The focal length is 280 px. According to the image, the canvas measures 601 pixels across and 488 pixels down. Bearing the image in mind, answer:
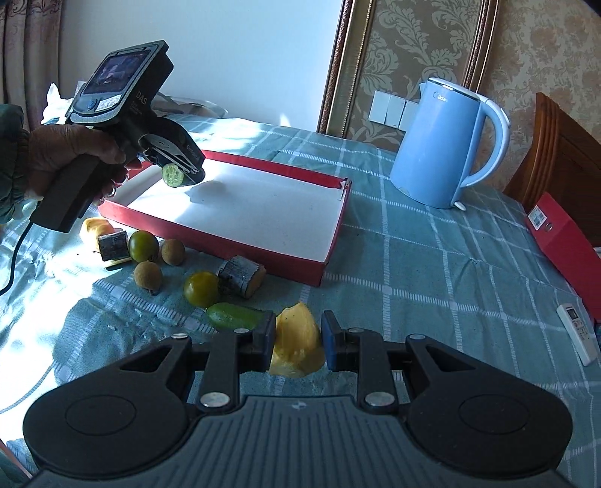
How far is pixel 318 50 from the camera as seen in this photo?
621 mm

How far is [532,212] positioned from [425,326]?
20.11 inches

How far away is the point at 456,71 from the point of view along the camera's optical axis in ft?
1.811

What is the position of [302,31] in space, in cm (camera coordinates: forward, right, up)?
(59.6, 1.3, 59.5)

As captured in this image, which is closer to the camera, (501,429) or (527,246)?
(501,429)

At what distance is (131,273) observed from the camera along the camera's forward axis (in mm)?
264

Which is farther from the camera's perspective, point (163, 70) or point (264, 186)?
point (264, 186)

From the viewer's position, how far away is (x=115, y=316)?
219mm

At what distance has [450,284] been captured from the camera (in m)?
0.325

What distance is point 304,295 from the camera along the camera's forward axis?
11.06 inches

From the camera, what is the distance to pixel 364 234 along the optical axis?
375 millimetres

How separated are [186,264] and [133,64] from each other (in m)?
0.210

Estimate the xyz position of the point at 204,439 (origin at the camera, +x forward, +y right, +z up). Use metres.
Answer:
(0.043, -0.018, -0.036)

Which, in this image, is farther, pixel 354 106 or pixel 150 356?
pixel 354 106

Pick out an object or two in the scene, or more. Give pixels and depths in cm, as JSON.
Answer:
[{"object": "teal checked cloth", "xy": [432, 263], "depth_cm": 35.1}]

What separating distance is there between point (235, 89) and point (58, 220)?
74.8 cm

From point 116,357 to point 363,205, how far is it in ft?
1.285

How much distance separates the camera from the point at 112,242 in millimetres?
249
